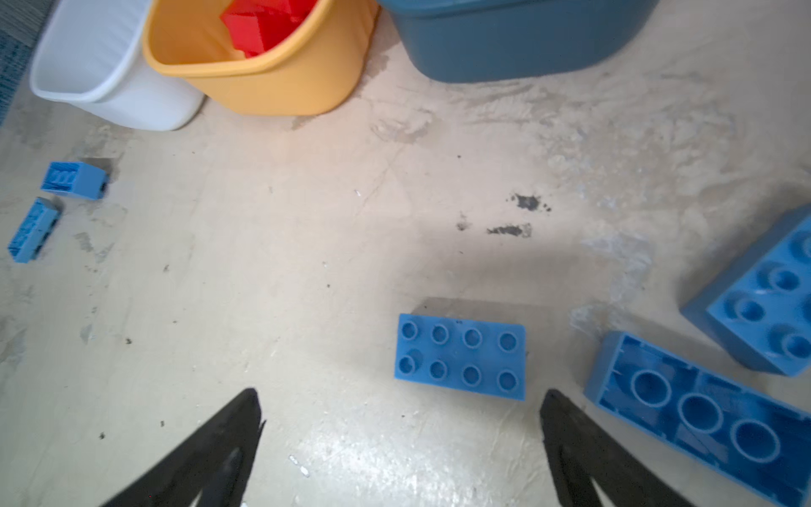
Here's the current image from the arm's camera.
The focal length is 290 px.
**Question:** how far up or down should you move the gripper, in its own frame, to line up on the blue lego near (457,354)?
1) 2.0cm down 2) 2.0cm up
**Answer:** 1

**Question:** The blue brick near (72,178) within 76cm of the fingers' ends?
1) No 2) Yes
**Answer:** 2

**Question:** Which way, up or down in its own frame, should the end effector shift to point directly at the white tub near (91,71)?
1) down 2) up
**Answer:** 2

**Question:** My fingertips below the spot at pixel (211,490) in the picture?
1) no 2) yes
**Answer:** 1

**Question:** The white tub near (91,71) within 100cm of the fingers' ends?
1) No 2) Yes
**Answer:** 2

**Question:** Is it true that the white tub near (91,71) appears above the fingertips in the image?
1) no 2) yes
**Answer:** 2

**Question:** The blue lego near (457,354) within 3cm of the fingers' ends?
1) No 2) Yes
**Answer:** 1

